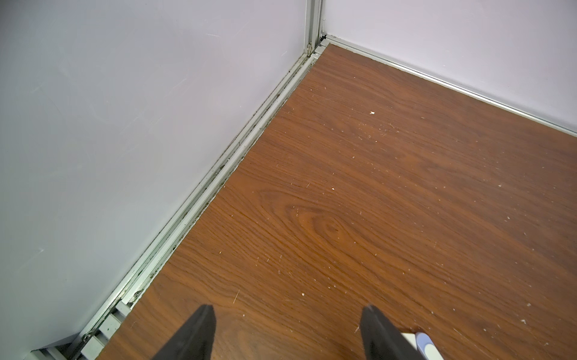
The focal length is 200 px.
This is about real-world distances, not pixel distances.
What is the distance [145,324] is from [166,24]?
33.3 cm

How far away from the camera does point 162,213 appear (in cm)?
31.4

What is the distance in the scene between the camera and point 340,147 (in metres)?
0.36

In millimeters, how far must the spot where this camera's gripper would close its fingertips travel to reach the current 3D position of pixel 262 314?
198

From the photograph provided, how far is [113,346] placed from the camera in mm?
249

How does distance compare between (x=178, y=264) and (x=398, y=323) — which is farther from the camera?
(x=178, y=264)

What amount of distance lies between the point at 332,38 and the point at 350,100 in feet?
0.63

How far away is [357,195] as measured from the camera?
1.068 feet

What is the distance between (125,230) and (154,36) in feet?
0.74

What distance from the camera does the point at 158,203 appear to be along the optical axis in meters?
0.30

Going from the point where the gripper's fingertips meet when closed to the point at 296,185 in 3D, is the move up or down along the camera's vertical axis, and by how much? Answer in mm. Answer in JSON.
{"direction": "up", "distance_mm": 57}

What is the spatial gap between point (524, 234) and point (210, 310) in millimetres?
446

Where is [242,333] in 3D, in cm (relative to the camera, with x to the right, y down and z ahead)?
(-5.7, 16.9, 25.5)

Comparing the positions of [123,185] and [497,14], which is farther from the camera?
[497,14]

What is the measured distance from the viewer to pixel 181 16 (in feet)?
0.73

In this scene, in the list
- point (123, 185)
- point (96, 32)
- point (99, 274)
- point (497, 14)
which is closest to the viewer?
point (96, 32)

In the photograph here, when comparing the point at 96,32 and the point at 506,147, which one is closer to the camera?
the point at 96,32

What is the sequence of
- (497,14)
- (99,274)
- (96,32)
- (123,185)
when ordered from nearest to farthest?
(96,32), (123,185), (99,274), (497,14)

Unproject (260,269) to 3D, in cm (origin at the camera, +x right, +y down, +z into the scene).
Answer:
(-3.9, 10.5, 28.2)

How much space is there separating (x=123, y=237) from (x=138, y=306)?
88 millimetres

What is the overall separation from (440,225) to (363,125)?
201 mm

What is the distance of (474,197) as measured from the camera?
12.82 inches

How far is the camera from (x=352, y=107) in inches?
15.63

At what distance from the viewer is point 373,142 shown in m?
0.37

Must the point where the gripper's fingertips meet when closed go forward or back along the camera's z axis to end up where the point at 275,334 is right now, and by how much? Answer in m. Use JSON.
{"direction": "forward", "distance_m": 0.159}

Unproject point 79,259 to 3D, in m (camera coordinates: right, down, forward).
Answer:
(-0.247, 0.077, 0.238)

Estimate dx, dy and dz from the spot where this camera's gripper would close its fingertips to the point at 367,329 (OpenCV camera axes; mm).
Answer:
(32, 3, -13)
